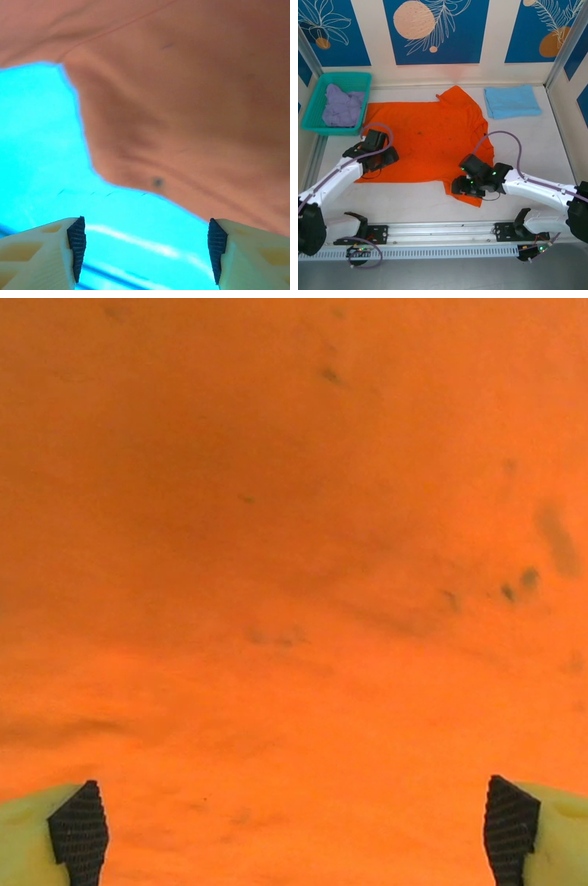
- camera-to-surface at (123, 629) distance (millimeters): 165
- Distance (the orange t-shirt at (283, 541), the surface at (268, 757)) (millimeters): 66
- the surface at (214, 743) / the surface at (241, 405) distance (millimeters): 101
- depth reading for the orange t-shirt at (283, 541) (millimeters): 175
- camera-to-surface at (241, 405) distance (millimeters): 172
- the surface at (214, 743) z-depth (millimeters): 171
